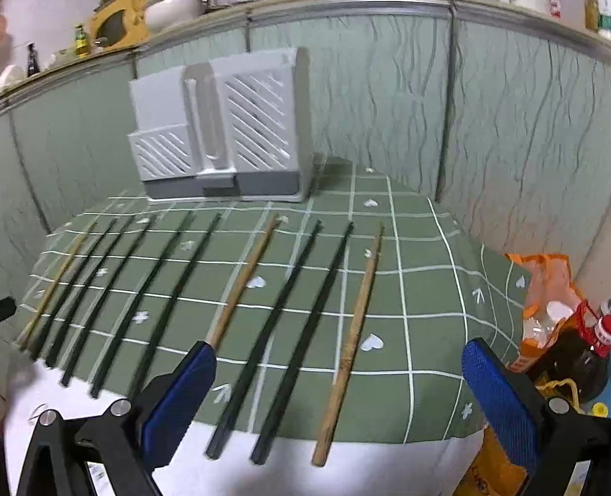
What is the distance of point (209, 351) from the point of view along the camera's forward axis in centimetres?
10.5

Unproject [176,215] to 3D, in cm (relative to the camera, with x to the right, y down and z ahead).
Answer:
(-16.5, -4.2, 36.3)

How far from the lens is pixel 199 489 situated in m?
0.12

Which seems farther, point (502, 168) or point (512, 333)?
point (502, 168)

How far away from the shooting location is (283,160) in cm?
33.4

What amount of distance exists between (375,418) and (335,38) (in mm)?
647

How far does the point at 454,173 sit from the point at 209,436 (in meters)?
0.62

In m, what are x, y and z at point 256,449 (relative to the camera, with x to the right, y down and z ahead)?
(-0.031, 0.114, 0.144)

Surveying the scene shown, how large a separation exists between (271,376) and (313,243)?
144mm

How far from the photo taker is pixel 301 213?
1.126ft

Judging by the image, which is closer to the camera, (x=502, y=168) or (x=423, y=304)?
(x=423, y=304)

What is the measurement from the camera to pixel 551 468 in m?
0.04

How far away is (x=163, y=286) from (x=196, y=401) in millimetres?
197

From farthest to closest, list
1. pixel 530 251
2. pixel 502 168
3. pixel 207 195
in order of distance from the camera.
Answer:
pixel 530 251, pixel 502 168, pixel 207 195

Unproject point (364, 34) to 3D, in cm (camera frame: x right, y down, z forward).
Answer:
(10.4, -43.1, 49.0)

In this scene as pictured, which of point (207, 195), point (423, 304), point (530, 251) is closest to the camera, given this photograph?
point (423, 304)

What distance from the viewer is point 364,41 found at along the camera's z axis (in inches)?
19.61

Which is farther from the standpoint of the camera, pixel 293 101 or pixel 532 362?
pixel 532 362

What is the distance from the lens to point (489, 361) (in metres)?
0.08

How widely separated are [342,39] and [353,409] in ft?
2.08

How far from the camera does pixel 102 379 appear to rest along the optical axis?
0.597ft

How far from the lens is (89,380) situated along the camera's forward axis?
0.18 metres

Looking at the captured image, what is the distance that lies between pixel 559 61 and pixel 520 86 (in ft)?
0.36
